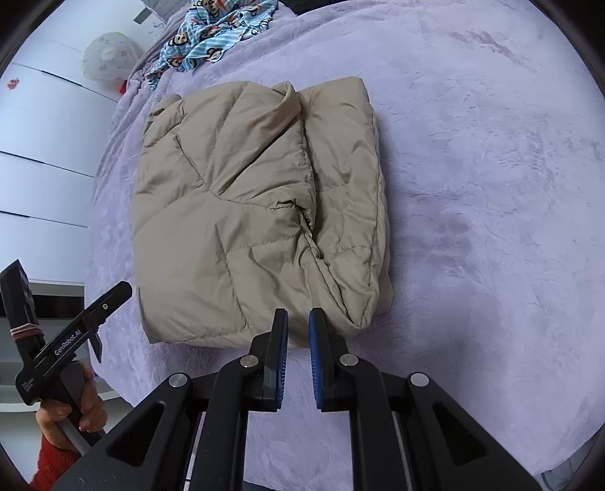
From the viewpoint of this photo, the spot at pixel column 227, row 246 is 163 mm away.
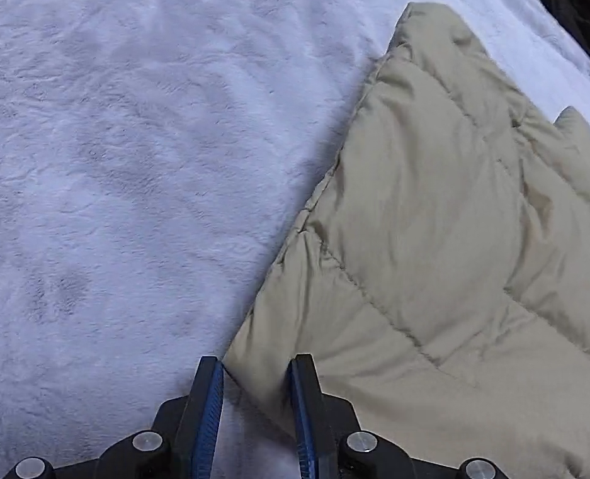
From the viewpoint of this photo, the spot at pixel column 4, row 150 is 132 mm away.
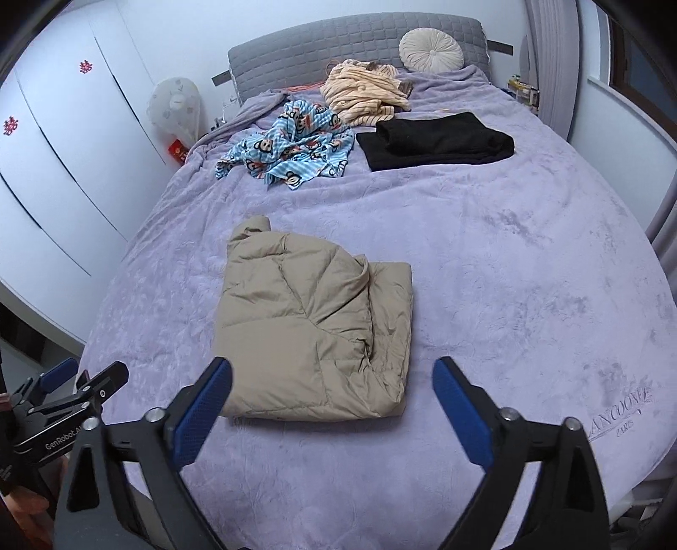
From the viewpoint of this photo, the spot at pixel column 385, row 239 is 502 mm away.
